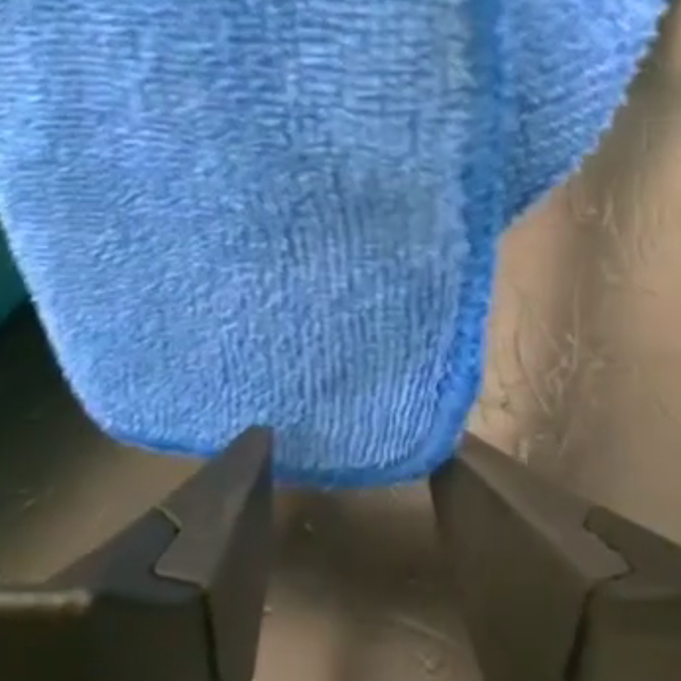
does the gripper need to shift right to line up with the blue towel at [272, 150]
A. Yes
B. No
B.
